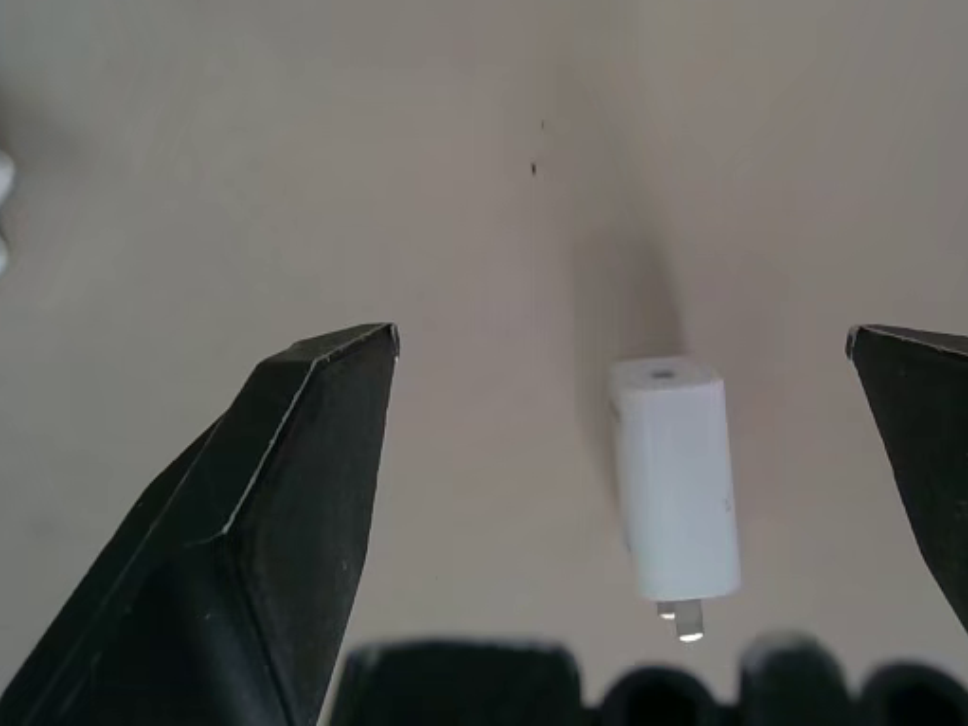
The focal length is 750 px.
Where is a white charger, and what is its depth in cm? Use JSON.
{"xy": [673, 480], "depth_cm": 14.5}
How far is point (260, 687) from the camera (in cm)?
6.3
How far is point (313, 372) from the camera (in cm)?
7.5
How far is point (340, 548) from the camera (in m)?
0.08
